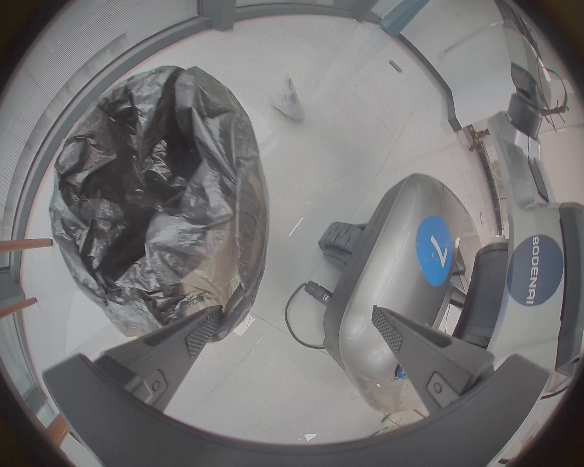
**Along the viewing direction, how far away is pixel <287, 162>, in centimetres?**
About 37.4 centimeters.

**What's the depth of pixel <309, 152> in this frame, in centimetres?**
About 39.3 centimeters.

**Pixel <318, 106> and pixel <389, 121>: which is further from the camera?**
Pixel <389, 121>.

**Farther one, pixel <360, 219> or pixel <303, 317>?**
Pixel <360, 219>.

